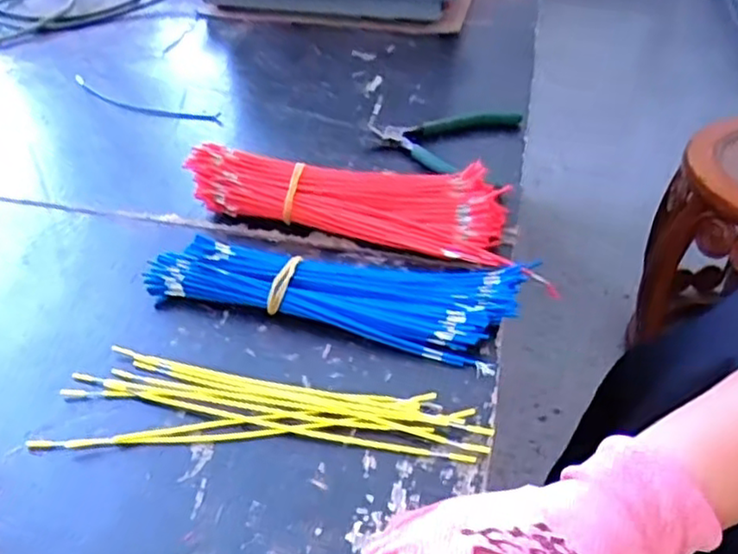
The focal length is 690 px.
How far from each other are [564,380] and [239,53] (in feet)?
2.405

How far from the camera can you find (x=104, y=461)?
39.1 cm

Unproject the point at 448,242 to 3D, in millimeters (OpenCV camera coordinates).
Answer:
(59, -26, 515)

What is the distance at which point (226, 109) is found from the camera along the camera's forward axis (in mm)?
716

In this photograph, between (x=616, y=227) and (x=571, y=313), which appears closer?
(x=571, y=313)

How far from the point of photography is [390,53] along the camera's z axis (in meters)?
0.809

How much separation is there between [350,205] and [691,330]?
278 millimetres

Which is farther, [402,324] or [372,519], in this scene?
[402,324]

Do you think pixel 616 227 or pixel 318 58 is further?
pixel 616 227

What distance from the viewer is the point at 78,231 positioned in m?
0.547

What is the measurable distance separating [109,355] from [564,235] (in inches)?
41.45

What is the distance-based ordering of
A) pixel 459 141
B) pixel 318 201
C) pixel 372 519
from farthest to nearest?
pixel 459 141 → pixel 318 201 → pixel 372 519

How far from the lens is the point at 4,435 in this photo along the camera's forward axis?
40.1 centimetres

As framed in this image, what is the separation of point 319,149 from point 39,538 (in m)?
0.418

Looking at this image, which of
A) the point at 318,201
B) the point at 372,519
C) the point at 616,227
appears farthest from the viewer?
the point at 616,227

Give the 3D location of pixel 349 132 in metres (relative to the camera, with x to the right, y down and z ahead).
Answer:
(-0.020, -0.141, 0.679)

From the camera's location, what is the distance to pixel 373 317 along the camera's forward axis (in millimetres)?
458

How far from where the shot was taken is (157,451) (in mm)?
395

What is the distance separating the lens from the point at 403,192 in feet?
1.756

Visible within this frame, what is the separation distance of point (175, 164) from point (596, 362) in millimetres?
854

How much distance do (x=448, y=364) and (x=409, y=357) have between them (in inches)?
1.00

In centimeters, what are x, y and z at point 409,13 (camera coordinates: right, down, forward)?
(4.9, -32.1, 85.1)

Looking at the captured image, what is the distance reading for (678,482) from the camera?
0.892ft
